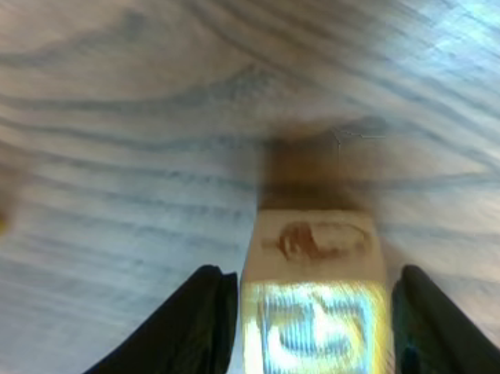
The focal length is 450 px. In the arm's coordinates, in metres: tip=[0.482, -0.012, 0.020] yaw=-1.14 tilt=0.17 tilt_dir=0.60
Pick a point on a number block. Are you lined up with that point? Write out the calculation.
Number block: pixel (317, 336)
Spot straight below the gripper: (294, 291)
Error right in the image ≈ 0.005 m
Error up in the image ≈ -0.003 m
Image right, in the arm's axes = (cos(yaw), sin(yaw)) = (cos(-1.14), sin(-1.14)) = (0.418, -0.909)
Image up, in the arm's axes = (-sin(yaw), cos(yaw)) = (0.909, 0.418)
Move = error right × image right + error up × image up = 0.005 × (0.418, -0.909) + (-0.003) × (0.909, 0.418) = (-0.001, -0.006) m
New position = tip + move = (0.482, -0.012) + (-0.001, -0.006) = (0.481, -0.018) m
Length of the move = √((-0.001)² + (-0.006)²) = 0.006 m
Lined up (within 0.02 m)? 0.006 < 0.02, so yes
